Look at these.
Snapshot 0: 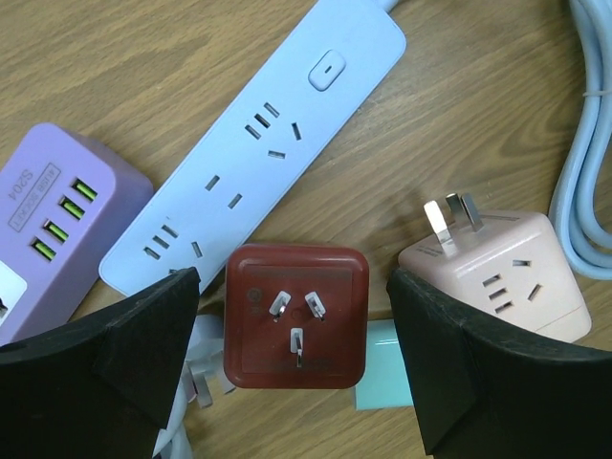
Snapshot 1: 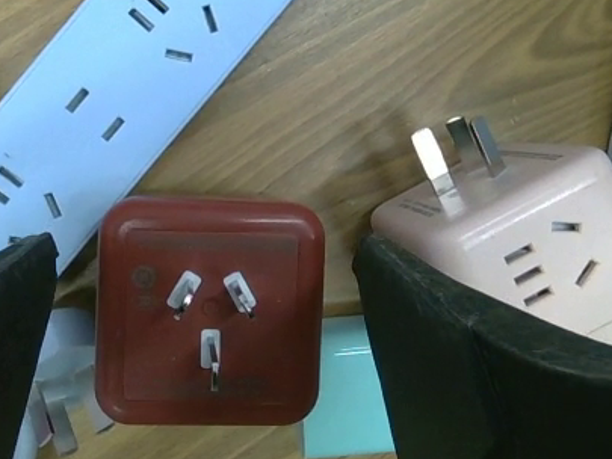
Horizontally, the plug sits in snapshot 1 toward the right.
